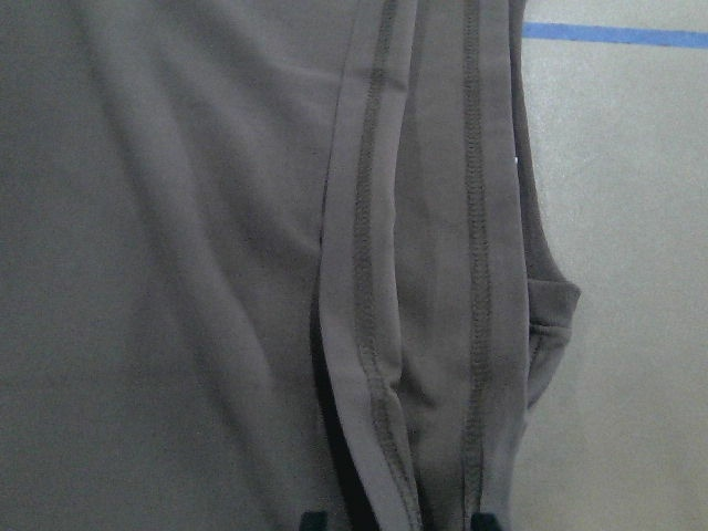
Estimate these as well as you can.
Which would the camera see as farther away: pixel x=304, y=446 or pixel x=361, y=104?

pixel x=361, y=104

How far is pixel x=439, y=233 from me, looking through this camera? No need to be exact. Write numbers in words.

twenty-two centimetres

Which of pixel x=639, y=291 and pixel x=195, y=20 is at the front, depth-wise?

pixel x=639, y=291

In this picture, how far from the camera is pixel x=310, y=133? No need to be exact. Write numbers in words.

twenty-four centimetres

